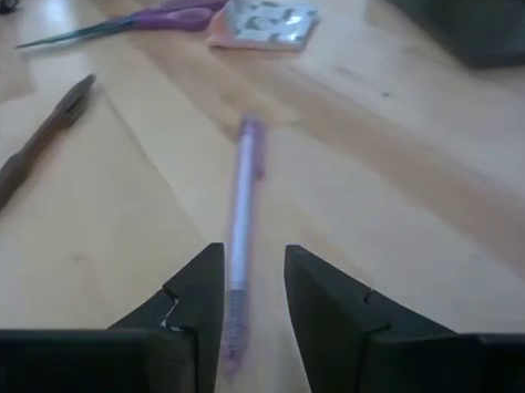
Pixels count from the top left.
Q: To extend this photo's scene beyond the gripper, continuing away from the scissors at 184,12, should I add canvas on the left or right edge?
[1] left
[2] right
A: [2]
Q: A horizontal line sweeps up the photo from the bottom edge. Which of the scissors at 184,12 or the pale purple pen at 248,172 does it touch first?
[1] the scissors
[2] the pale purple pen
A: [2]
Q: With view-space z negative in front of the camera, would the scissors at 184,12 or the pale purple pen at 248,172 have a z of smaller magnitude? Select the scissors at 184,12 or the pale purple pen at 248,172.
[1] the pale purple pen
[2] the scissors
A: [1]
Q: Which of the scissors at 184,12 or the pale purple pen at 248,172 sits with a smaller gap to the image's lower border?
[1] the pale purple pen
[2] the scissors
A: [1]
